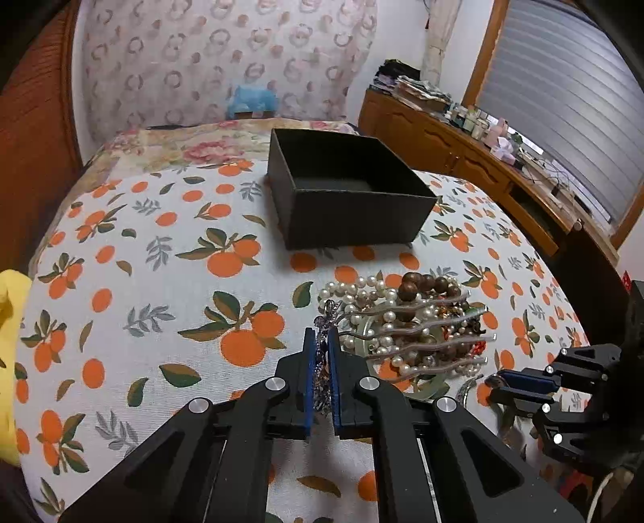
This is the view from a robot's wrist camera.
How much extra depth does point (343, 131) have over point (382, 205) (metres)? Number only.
1.05

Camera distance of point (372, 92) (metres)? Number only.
1.71

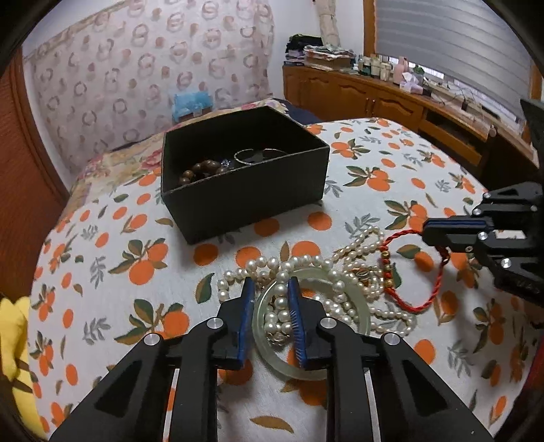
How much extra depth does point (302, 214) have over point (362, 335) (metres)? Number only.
0.11

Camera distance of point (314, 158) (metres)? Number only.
0.15

